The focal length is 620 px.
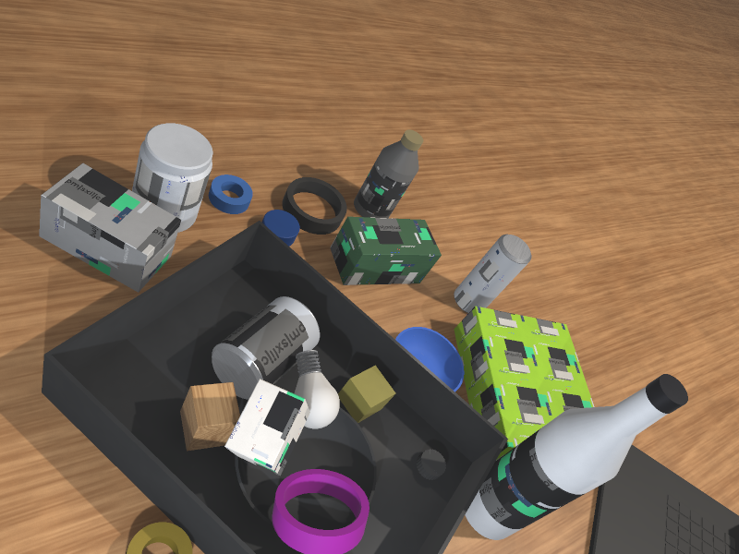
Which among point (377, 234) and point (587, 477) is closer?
point (587, 477)

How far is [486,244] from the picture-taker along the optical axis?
3.505ft

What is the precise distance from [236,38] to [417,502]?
870 millimetres

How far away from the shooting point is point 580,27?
6.421 ft

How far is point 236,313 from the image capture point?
769 mm

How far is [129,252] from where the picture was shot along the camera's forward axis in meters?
0.69

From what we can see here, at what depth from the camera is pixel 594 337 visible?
1.03 meters

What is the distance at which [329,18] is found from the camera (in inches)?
52.40

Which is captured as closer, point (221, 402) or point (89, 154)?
point (221, 402)

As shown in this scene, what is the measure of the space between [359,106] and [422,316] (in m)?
0.47

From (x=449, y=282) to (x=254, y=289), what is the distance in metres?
0.32

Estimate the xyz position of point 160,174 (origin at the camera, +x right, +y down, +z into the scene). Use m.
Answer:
(-0.243, -0.120, 0.725)

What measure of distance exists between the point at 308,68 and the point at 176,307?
24.53 inches

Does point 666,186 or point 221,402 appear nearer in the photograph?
point 221,402

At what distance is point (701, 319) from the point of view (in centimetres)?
120.2

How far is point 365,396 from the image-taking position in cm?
72.0

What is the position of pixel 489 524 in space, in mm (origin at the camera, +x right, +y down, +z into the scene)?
(135, 281, 706)

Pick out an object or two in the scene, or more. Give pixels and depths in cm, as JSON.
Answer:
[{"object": "block", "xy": [209, 415], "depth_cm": 61.3}, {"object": "box", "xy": [269, 427], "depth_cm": 57.0}, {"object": "bottle", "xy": [567, 459], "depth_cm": 59.7}]
